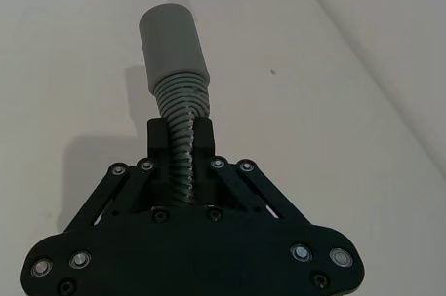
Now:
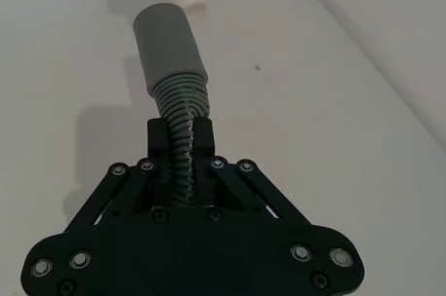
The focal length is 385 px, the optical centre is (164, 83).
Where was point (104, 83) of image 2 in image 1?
[139, 62]
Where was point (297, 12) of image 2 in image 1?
[314, 32]
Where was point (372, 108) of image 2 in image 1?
[377, 125]
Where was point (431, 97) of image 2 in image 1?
[434, 123]
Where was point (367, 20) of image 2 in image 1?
[379, 47]
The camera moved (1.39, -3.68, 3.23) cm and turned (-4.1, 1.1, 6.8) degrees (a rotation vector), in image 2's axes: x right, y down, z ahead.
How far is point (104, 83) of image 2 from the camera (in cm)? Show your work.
Same point in image 1: (139, 62)
Lens distortion: small
With the camera's turn undone = (139, 62) rotated by (4.1, -1.1, -6.8) degrees = (127, 38)
Parallax in y = 38 - 83 = -45 px
Pixels from centre = 38 - 83 = -45 px
Depth = (focal length * move down - pixels from centre * move ahead) / parallax = (385 * (-3.68) - (-45) * 3.23) / (-45) = (-1416.8 - (-145.35)) / (-45) = -1271.45 / (-45) = 28.3 cm
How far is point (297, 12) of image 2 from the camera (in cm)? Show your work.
Same point in image 1: (314, 32)
Lens distortion: small
With the camera's turn undone = (314, 32) rotated by (4.1, -1.1, -6.8) degrees = (299, -13)
Parallax in y = -13 - 12 = -25 px
Pixels from centre = -13 - 83 = -96 px
Depth = (focal length * move down - pixels from centre * move ahead) / parallax = (385 * (-3.68) - (-96) * 3.23) / (-25) = (-1416.8 - (-310.08)) / (-25) = -1106.72 / (-25) = 44.3 cm
